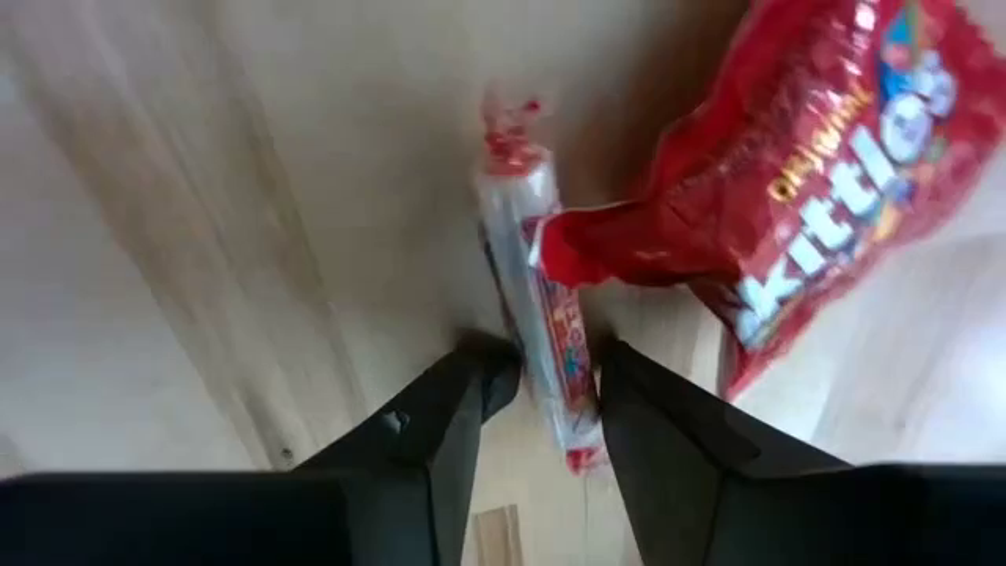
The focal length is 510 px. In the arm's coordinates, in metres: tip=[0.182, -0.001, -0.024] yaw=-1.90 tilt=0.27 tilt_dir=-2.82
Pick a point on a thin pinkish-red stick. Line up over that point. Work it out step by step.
Thin pinkish-red stick: at (543, 316)
Where the gripper would land: (549, 368)
Error right in the picture: about -0.005 m
Error up in the picture: about 0.024 m
Picture right, in the arm's axes = (cos(yaw), sin(yaw)) = (cos(-1.90), sin(-1.90)) = (-0.323, -0.946)
Picture up, in the arm's axes = (-sin(yaw), cos(yaw)) = (0.946, -0.323)
Move = error right * picture right + error up * picture up = -0.005 * (-0.323, -0.946) + 0.024 * (0.946, -0.323) = (0.024, -0.003) m
New position = tip + move = (0.182, -0.001) + (0.024, -0.003) = (0.206, -0.004) m
Distance to move = sqrt(0.024^2 + (-0.003)^2) = 0.024 m
Lined up before moving (within 0.02 m)? 0.024 >= 0.02, so no
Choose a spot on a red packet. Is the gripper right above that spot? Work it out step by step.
Red packet: at (786, 206)
Where the gripper would land: (549, 368)
Error right in the picture: about 0.025 m
Error up in the picture: about 0.047 m
Picture right, in the arm's axes = (cos(yaw), sin(yaw)) = (cos(-1.90), sin(-1.90)) = (-0.323, -0.946)
Picture up, in the arm's axes = (-sin(yaw), cos(yaw)) = (0.946, -0.323)
Move = error right * picture right + error up * picture up = 0.025 * (-0.323, -0.946) + 0.047 * (0.946, -0.323) = (0.036, -0.039) m
New position = tip + move = (0.182, -0.001) + (0.036, -0.039) = (0.218, -0.040) m
Distance to move = sqrt(0.036^2 + (-0.039)^2) = 0.053 m
Lined up (within 0.02 m)? 0.053 >= 0.02, so no
